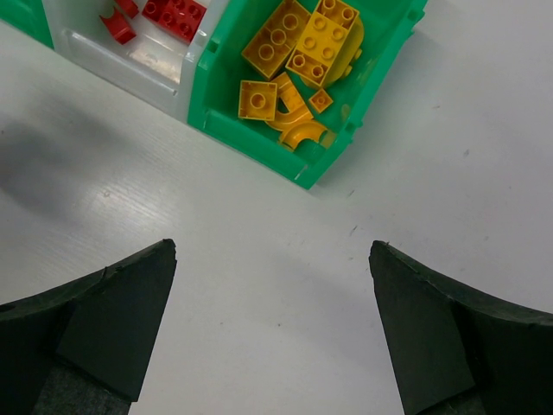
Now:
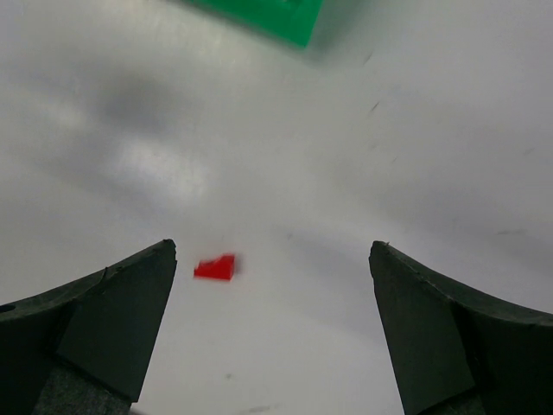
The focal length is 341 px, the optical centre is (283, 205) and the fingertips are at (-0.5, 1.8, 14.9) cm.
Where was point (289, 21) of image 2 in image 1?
[301, 172]
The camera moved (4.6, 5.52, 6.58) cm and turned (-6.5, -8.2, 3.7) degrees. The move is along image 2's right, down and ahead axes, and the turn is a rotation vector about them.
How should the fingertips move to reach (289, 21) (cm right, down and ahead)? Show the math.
In image 1: (301, 172)
Lens distortion: small
With the camera's turn undone = (301, 172) rotated by (6.5, 8.2, -3.7) degrees = (348, 129)
Shift in y = 129 - 21 = 108 px
Pixels from centre = 129 - 205 = -76 px
Depth = (focal length × move down - pixels from centre × move ahead) / shift = (341 × 5.52 - (-76) × 6.58) / 108 = (1882.32 - (-500.08)) / 108 = 2382.4 / 108 = 22.1 cm
Right of the camera = (x - centre x) × depth / focal length = (289 - 283) × 22.1 / 341 = 0.4 cm
Down from the camera = (y - centre y) × depth / focal length = (21 - 205) × 22.1 / 341 = -11.9 cm
Offset = (right, down, depth) - fingertips = (0.4, -11.9, 22.1) - (-0.5, 1.8, 14.9) = (0.9, -13.7, 7.2) cm
Between the fingers? no
